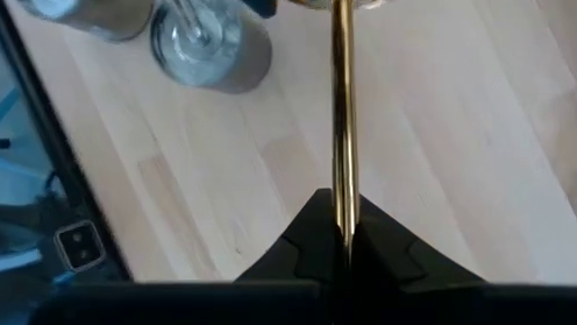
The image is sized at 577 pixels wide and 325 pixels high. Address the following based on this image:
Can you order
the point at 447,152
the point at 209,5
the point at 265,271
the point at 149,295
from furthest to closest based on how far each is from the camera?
1. the point at 447,152
2. the point at 209,5
3. the point at 265,271
4. the point at 149,295

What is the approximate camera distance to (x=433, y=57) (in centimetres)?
32.9

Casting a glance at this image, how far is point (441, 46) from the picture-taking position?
1.071ft

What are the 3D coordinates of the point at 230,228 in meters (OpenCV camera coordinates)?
(-0.057, 0.066, 0.386)

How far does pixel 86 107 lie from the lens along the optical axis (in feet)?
1.332

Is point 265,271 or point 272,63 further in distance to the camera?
point 272,63

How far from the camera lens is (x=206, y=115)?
37.9 centimetres

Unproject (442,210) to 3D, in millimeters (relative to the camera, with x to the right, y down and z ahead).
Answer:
(142, 44, 342)

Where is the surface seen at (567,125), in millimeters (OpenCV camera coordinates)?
(242, -32, 312)

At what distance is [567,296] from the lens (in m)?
0.034

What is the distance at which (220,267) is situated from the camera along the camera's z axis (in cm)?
39.3

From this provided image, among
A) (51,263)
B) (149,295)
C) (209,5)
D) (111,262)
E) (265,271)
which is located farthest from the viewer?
(111,262)

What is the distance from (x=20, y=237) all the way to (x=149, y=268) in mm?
122

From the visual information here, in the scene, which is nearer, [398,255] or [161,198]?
[398,255]

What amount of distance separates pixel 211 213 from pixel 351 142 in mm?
321

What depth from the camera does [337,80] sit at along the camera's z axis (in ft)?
0.291

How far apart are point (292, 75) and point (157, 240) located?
0.222 metres

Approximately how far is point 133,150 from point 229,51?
18.3 cm

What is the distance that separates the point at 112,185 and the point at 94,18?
173 mm

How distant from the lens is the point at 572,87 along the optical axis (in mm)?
308

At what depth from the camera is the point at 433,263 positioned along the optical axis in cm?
6.4

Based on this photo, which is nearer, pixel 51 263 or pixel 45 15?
pixel 45 15

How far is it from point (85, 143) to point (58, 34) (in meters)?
0.120
